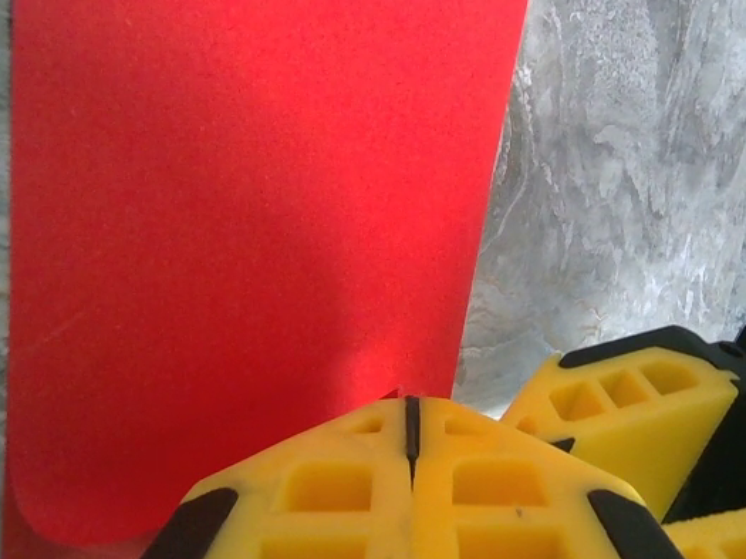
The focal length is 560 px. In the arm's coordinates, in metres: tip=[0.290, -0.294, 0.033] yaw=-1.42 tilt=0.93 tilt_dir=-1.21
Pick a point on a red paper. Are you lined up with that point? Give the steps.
Red paper: pixel (262, 68)
Spot straight below the gripper: (328, 392)
Offset right in the image ≈ -0.010 m
Offset up in the image ≈ 0.058 m
Image right, in the arm's axes = (cos(yaw), sin(yaw)) = (cos(-1.42), sin(-1.42)) = (0.150, -0.989)
Image up, in the arm's axes = (-sin(yaw), cos(yaw)) = (0.989, 0.150)
Move = offset right · image right + offset up · image up = -0.010 · (0.150, -0.989) + 0.058 · (0.989, 0.150) = (0.056, 0.019) m
New position = tip + move = (0.290, -0.294) + (0.056, 0.019) = (0.346, -0.275) m
Distance to move = √(0.056² + 0.019²) = 0.059 m
Lined up (within 0.02 m)? 0.059 ≥ 0.02, so no
